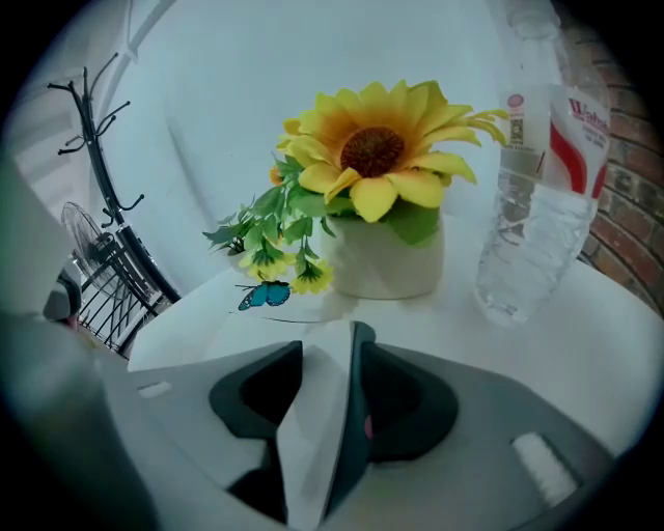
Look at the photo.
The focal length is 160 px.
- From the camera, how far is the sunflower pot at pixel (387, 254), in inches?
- 4.4 inches
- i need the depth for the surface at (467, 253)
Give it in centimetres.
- 15.9 centimetres
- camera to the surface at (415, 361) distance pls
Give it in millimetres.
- 67 millimetres
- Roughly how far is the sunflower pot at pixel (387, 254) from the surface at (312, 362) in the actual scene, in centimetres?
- 10.1 centimetres
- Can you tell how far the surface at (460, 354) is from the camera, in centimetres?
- 8.3 centimetres
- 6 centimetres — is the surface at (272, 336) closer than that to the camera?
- no
